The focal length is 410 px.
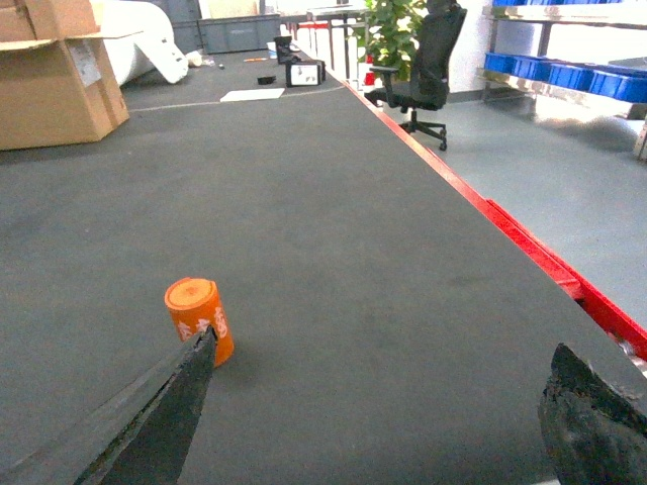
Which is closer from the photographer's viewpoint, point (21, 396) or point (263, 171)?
point (21, 396)

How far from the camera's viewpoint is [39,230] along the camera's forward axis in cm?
67.5

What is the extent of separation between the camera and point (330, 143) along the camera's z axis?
967mm

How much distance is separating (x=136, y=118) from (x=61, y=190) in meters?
0.570

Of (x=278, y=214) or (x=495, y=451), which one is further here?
(x=278, y=214)

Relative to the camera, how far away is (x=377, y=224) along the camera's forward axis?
24.59 inches

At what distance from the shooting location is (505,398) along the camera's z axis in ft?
1.168

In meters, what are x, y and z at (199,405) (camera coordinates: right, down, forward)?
(-0.031, 0.036, 0.095)

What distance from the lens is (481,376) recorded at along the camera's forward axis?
373 mm

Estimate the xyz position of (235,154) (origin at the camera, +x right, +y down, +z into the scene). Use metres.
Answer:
(-0.225, -0.230, 0.951)

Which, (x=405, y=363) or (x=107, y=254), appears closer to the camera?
(x=405, y=363)

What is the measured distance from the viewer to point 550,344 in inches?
15.77

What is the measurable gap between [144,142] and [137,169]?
213mm

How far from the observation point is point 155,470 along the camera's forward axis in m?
0.076

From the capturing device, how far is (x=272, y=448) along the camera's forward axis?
0.328 metres

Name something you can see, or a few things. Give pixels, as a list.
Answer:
- plant (389, 30)
- shelf (551, 24)
- chair (424, 71)

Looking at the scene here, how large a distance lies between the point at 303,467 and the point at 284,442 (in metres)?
0.026

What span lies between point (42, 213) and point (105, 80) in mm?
631
